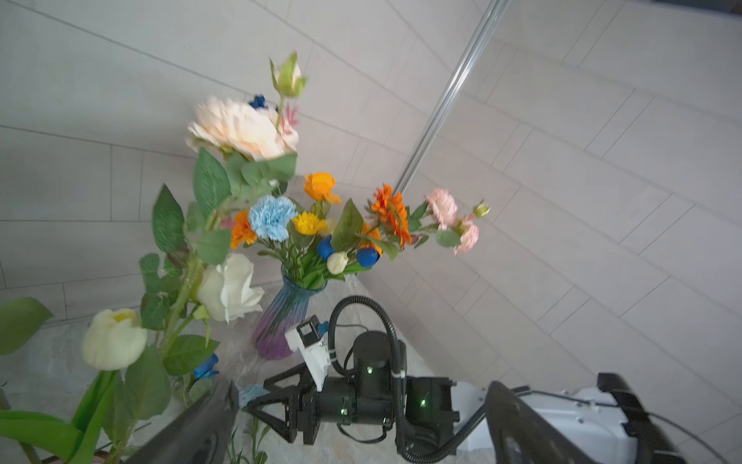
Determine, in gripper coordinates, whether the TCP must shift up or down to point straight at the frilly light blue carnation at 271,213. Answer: down
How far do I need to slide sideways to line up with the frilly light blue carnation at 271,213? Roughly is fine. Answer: left by 132 millimetres
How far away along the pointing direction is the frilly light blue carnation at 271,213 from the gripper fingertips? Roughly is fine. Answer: 288 millimetres
